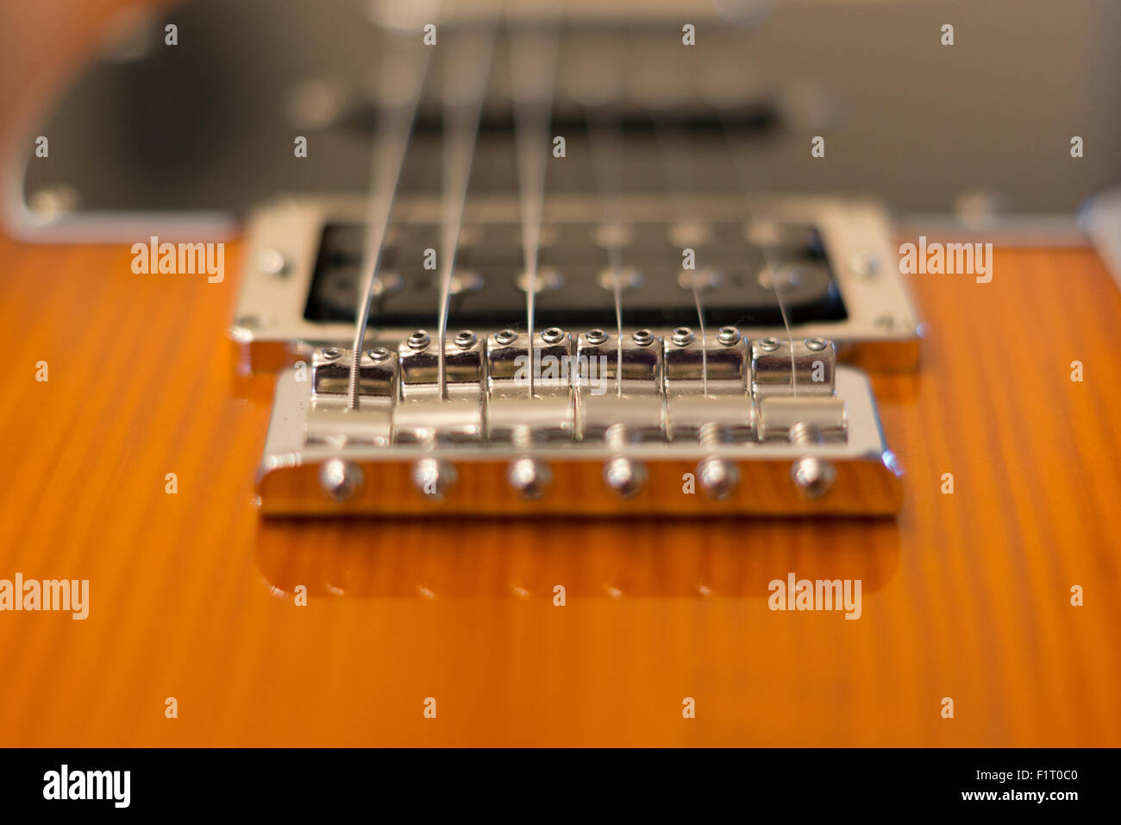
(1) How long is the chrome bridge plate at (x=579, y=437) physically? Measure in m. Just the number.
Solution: 0.067
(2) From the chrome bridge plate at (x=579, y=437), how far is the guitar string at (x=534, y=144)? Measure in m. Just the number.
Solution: 0.073
